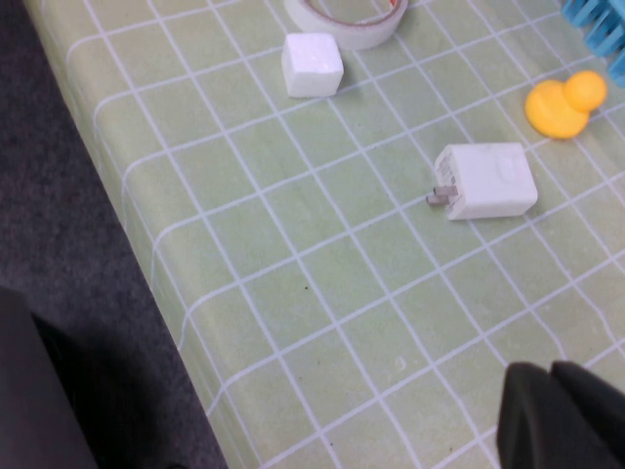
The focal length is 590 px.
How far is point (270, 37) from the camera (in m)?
0.41
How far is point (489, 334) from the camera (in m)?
0.36
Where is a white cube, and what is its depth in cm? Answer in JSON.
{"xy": [312, 64], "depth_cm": 38.0}
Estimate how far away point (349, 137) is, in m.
0.40
